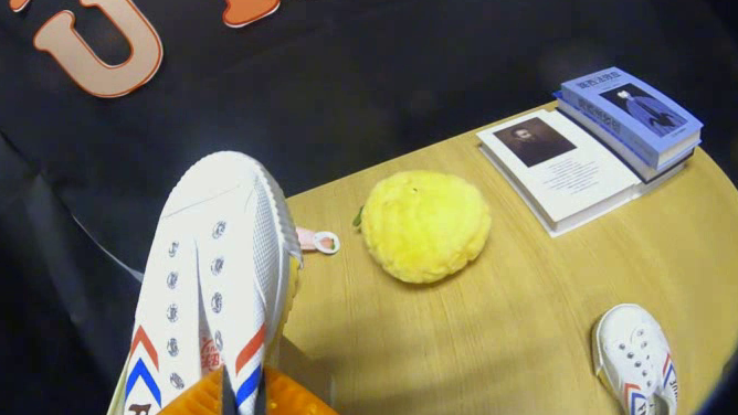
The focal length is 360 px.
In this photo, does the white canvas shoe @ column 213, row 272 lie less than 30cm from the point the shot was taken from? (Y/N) Y
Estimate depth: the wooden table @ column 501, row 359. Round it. 36cm
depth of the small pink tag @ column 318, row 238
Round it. 58cm
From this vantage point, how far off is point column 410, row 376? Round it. 38cm
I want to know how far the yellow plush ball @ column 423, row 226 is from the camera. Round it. 43cm
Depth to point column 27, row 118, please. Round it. 59cm
